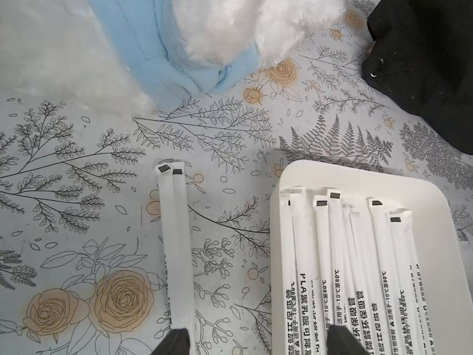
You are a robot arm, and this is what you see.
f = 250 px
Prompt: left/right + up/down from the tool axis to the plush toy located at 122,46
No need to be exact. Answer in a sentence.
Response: Move 75 millimetres to the left and 97 millimetres up.

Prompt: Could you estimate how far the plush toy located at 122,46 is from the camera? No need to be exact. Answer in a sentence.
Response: The depth is 140 millimetres.

